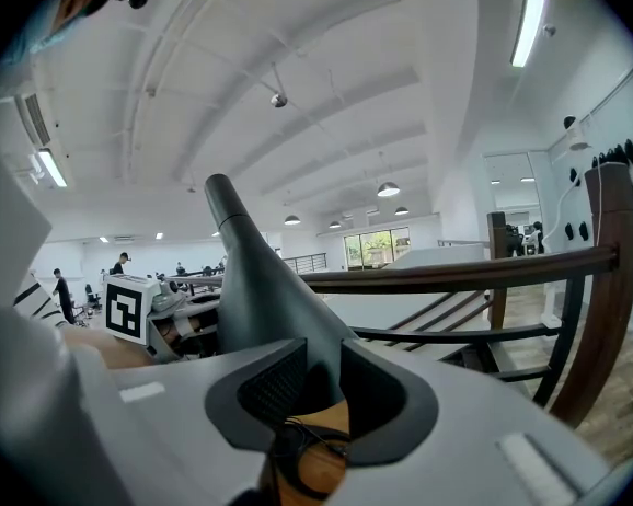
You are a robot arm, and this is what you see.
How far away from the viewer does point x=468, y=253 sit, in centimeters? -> The camera is 129.9 centimeters from point x=468, y=253.
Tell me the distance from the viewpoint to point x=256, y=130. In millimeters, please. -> I'd say 3085 millimeters.
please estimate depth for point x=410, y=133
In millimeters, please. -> Somewhere near 3261 millimeters.
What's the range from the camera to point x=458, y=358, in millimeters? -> Depth: 1456 millimeters.
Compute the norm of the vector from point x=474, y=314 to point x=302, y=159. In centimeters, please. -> That's roughly 503.1 centimeters.
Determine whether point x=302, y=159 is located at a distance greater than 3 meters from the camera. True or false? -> true
